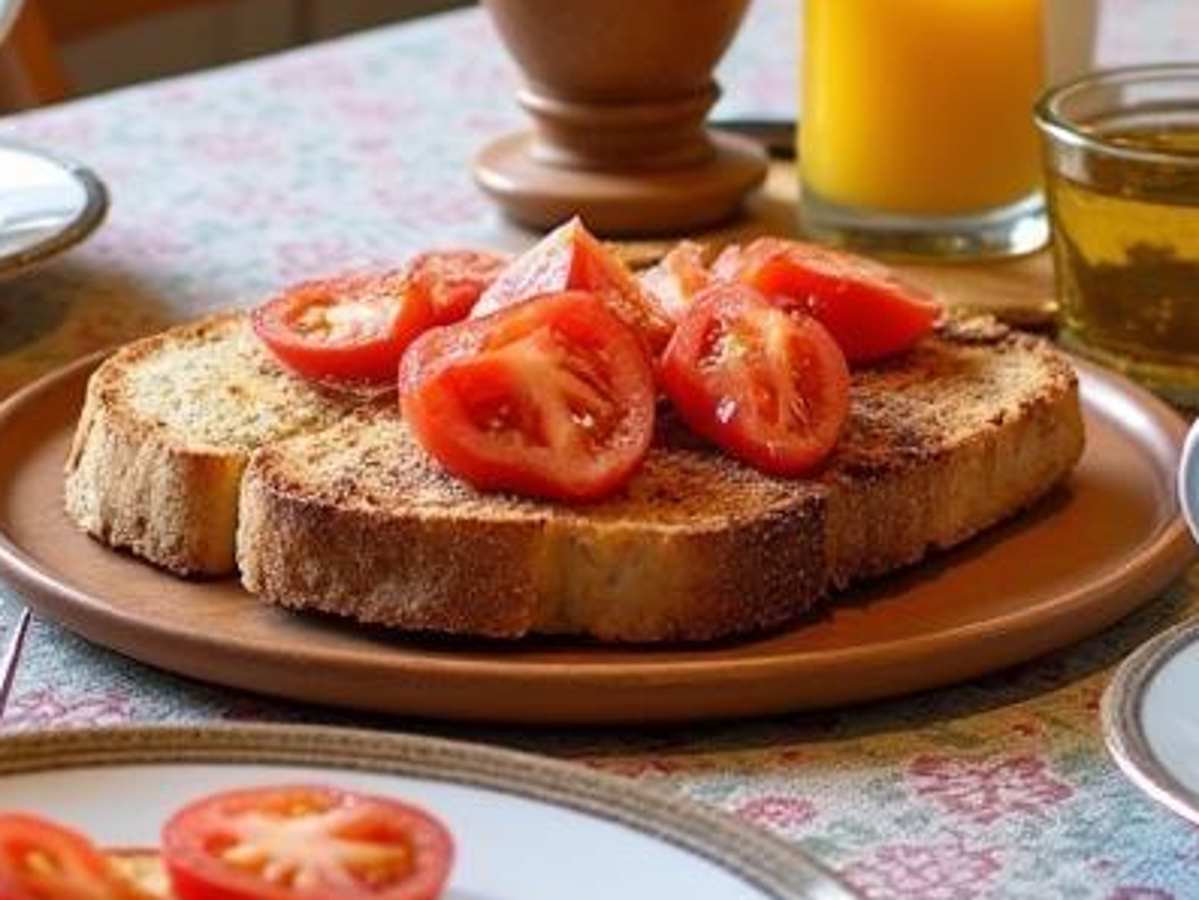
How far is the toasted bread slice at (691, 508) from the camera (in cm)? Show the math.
Opposite edges: (234, 567), (1085, 450)
Actual size: about 22.1 cm
Size in the image = sqrt((1085 - 234)^2 + (567 - 450)^2) = 859 px
Focal length: about 4130 px
Depth = focal length * actual size / size in the image = 4130 * 22.1 / 859 = 106.3 cm
